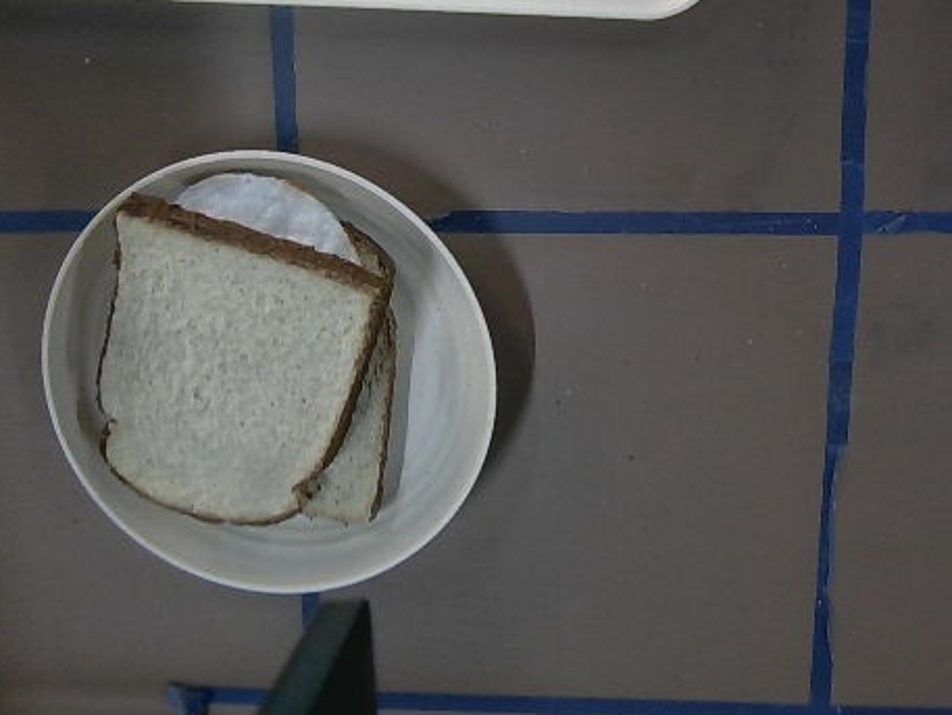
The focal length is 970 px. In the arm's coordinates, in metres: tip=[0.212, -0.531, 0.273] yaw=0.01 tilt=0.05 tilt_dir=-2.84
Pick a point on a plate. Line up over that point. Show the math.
Plate: at (444, 349)
Spot straight below the gripper: (647, 320)
Error right in the image ≈ -0.090 m
Error up in the image ≈ -0.010 m
Image right, in the arm's axes = (cos(yaw), sin(yaw)) = (cos(0.01), sin(0.01)) = (1.000, 0.010)
Image up, in the arm's axes = (-sin(yaw), cos(yaw)) = (-0.010, 1.000)
Move = error right × image right + error up × image up = -0.090 × (1.000, 0.010) + (-0.010) × (-0.010, 1.000) = (-0.090, -0.011) m
Goal = tip + move = (0.212, -0.531) + (-0.090, -0.011) = (0.122, -0.542) m
Length of the move = √((-0.090)² + (-0.011)²) = 0.091 m
Lined up already (within 0.02 m)? 0.091 ≥ 0.02, so no
